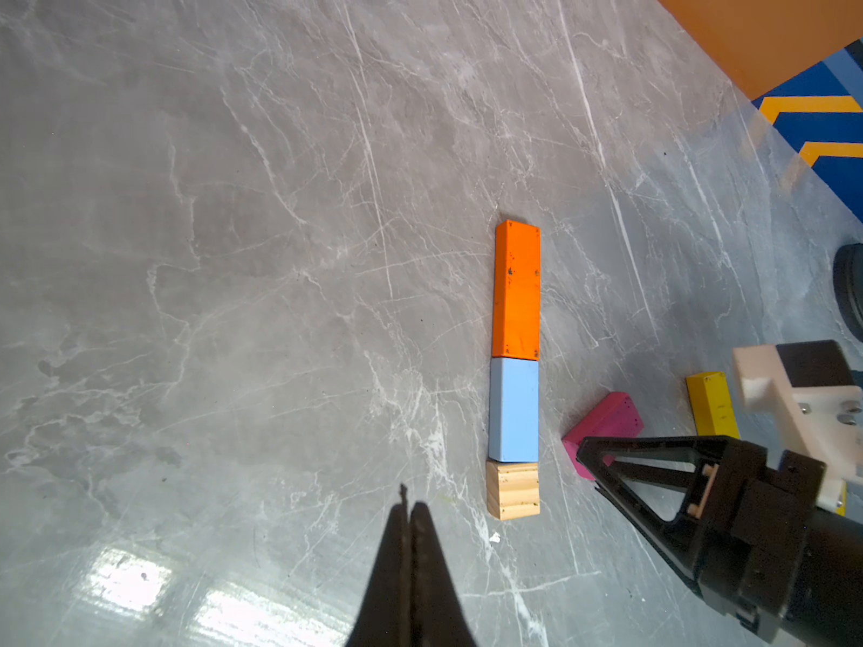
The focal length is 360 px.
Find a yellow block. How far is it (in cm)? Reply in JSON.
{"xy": [709, 387], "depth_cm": 29.9}
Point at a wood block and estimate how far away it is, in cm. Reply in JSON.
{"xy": [511, 479], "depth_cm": 22.3}
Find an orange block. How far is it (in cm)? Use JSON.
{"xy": [518, 239], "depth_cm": 25.0}
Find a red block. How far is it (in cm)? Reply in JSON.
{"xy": [612, 421], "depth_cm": 25.7}
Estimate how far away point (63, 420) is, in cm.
16.3
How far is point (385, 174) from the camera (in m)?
0.236
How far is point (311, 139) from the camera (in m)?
0.222
